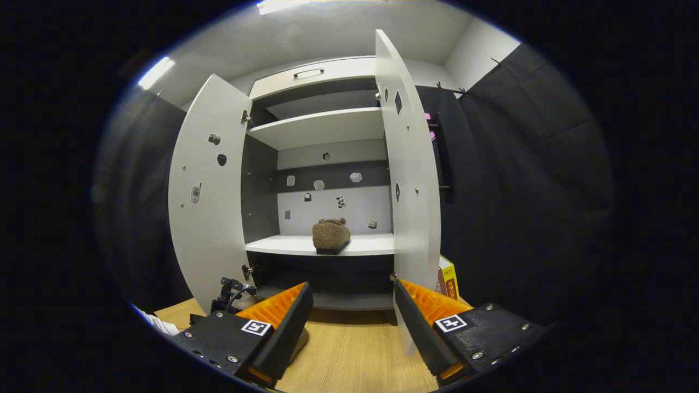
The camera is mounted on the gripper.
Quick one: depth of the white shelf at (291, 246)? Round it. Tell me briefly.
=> Looks like 50 cm.
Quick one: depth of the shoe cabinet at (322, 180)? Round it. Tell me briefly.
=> Looks like 76 cm.
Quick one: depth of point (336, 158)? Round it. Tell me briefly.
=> Looks like 76 cm.
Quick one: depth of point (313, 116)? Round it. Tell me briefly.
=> Looks like 50 cm.
